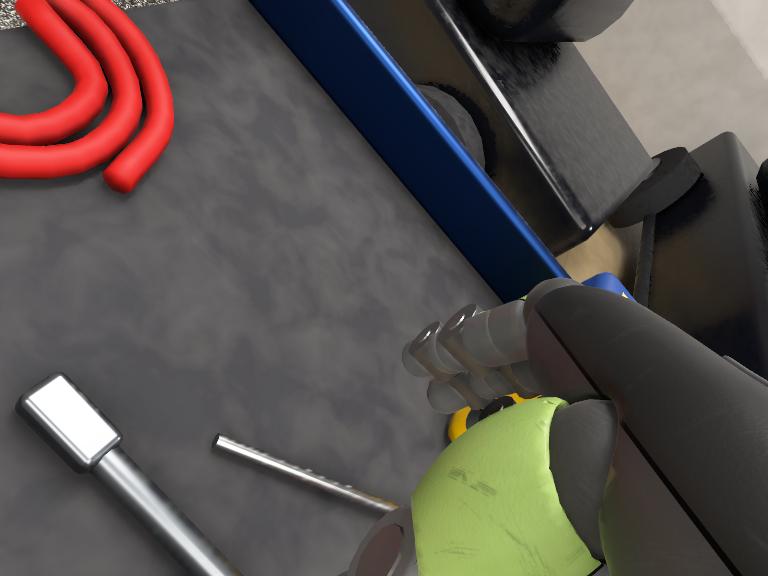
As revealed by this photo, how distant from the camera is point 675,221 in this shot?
361.7cm

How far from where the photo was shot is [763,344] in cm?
216.5

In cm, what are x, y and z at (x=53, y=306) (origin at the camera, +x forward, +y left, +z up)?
(37.4, 22.4, -1.3)

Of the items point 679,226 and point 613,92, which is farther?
point 613,92

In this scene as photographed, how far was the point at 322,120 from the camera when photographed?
0.670 metres

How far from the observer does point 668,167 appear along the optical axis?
3860 mm

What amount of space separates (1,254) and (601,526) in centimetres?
41.1

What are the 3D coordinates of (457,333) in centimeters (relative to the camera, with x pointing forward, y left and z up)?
(16.5, -2.2, -1.4)

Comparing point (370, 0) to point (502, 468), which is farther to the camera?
point (370, 0)

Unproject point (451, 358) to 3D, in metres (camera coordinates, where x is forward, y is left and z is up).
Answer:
(0.175, -0.021, -0.022)

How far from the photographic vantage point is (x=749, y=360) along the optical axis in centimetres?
214.2

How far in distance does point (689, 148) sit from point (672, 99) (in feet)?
1.794

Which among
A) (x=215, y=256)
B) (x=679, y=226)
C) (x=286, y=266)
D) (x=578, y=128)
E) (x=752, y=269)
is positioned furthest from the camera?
(x=679, y=226)

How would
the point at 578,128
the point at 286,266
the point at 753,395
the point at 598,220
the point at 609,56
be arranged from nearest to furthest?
1. the point at 753,395
2. the point at 286,266
3. the point at 598,220
4. the point at 578,128
5. the point at 609,56

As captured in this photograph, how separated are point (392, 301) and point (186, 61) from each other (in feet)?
1.071

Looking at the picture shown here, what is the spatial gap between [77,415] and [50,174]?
18.2cm

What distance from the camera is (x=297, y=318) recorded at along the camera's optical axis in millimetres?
507

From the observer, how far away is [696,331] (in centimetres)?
252.3

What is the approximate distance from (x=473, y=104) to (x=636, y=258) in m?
2.940

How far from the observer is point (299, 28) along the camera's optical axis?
0.664 m

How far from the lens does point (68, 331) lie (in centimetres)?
37.3

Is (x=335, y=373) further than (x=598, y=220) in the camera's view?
No

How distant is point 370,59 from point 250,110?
0.520 feet
